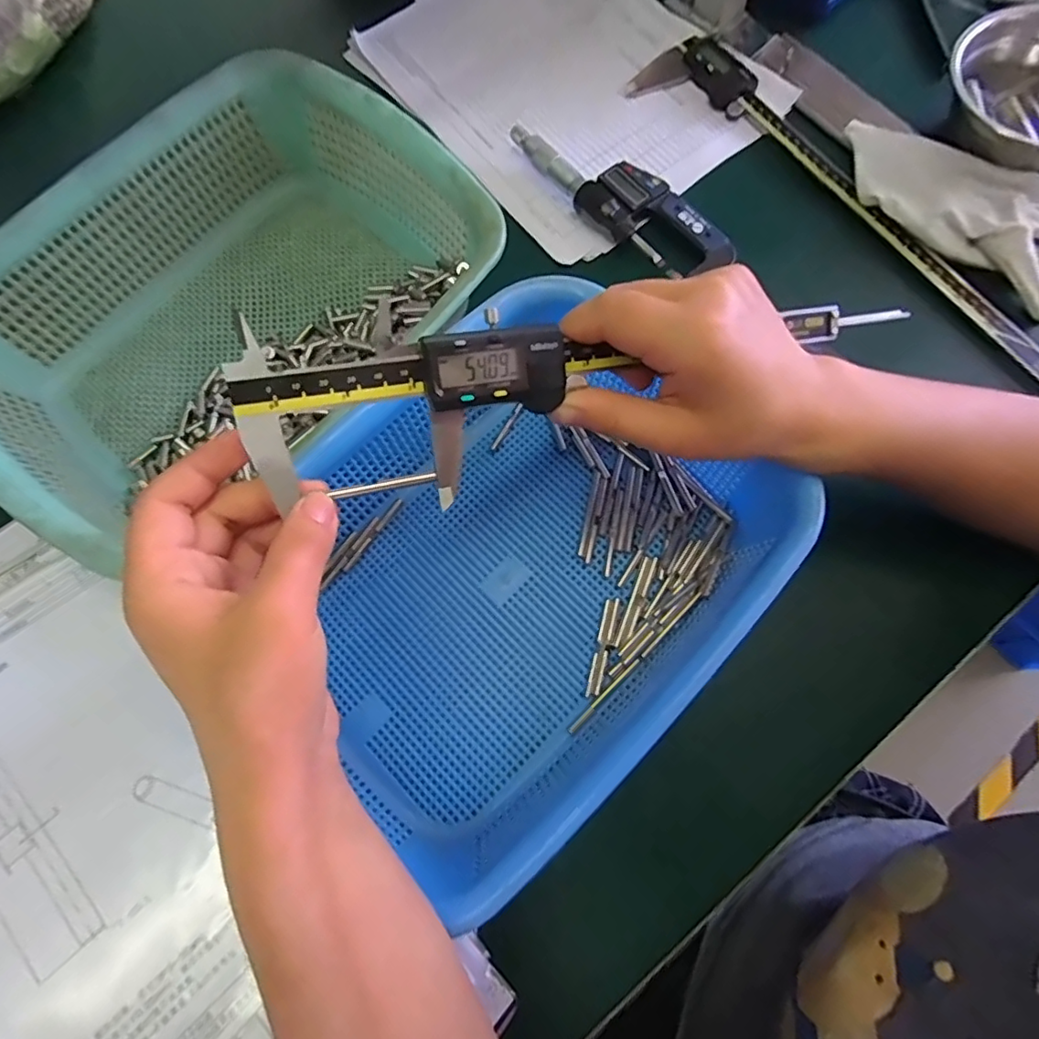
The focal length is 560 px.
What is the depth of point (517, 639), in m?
0.263
